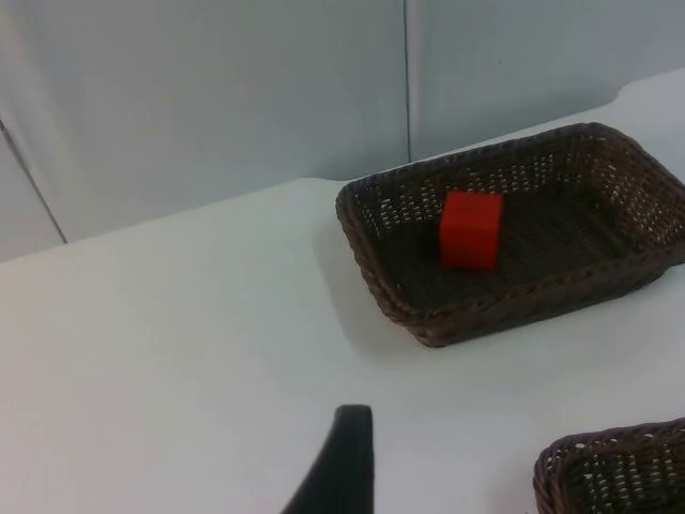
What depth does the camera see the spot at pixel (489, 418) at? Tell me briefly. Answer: The camera is 51.1 cm from the spot at pixel (489, 418).
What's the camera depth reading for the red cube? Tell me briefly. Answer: That's 56.2 cm.
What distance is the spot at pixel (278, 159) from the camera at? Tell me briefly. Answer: The camera is 71.9 cm from the spot at pixel (278, 159).
